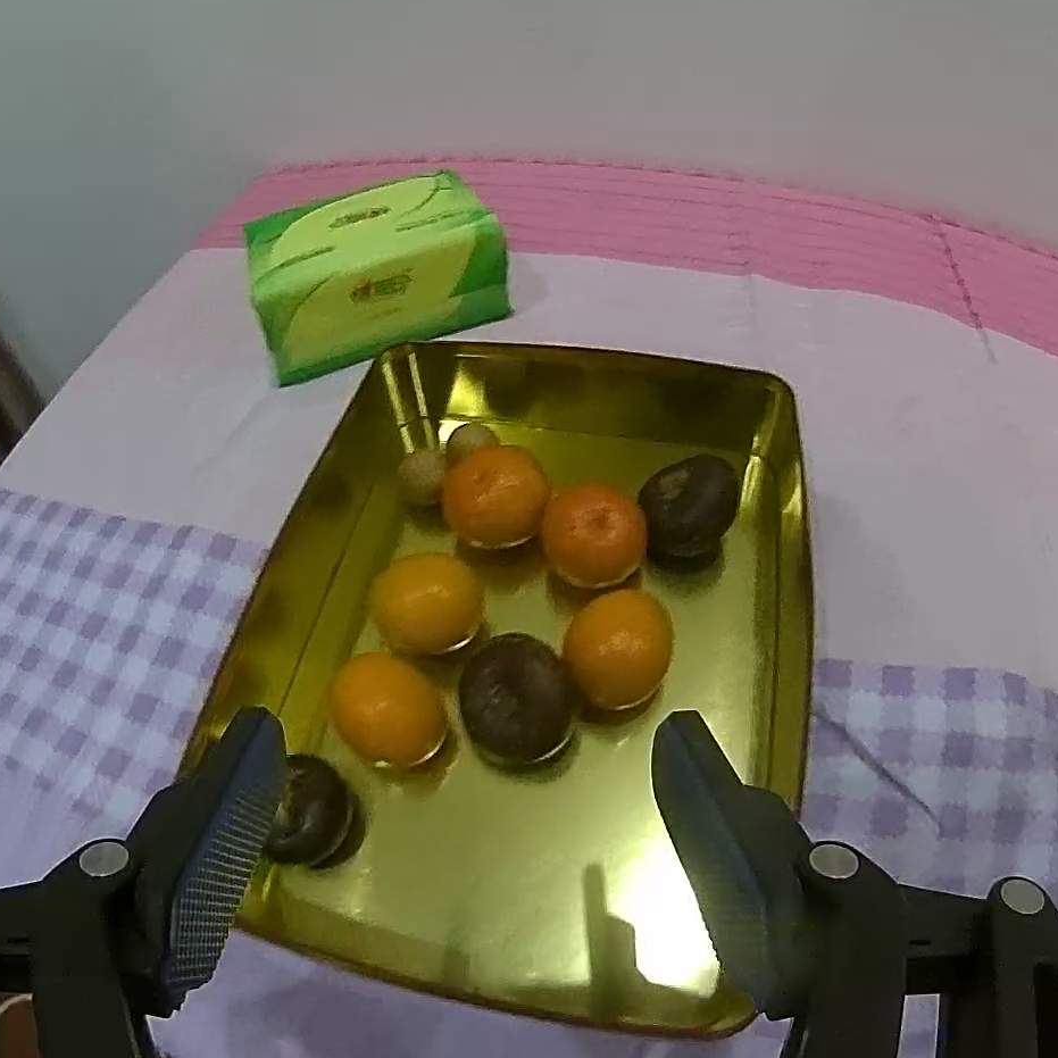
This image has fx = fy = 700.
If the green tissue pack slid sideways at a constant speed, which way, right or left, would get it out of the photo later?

right

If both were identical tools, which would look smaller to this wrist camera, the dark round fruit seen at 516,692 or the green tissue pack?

the green tissue pack

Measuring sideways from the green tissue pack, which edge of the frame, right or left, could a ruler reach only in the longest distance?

right

